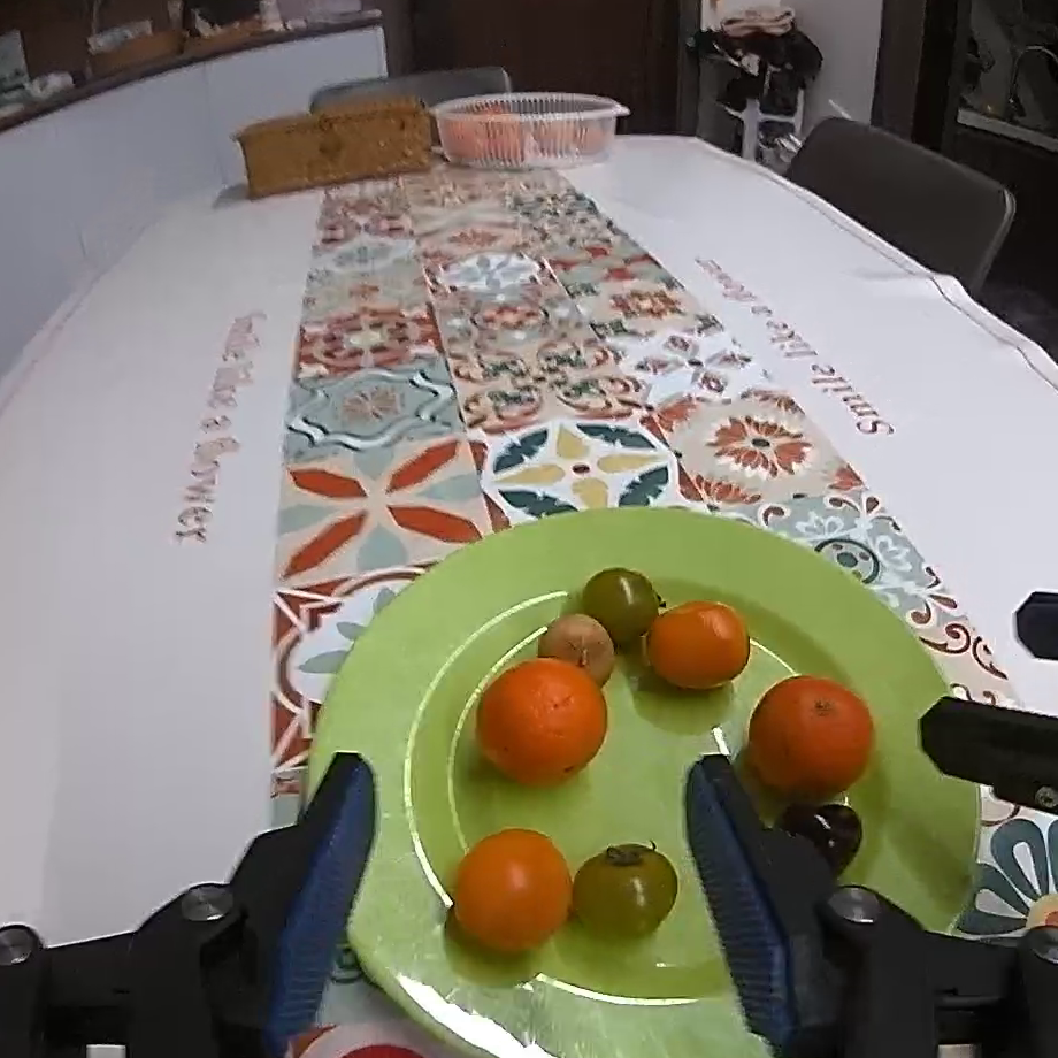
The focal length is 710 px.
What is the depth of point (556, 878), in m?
0.177
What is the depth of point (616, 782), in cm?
22.2
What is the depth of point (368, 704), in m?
0.229
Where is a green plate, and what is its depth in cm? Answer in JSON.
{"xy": [611, 1019], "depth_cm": 16.1}
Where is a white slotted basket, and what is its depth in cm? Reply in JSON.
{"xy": [503, 132], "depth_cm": 76.4}
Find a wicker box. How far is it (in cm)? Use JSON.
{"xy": [381, 137], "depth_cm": 76.5}
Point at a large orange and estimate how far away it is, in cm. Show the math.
Location: (541, 723)
Endpoints: (495, 767), (587, 675)
Span in the image = sqrt((587 - 495)^2 + (767 - 675)^2) = 130 px
Real span: about 3.8 cm
Distance = focal length * real span / span in the image = 710 * 3.8 / 130 = 20.8 cm
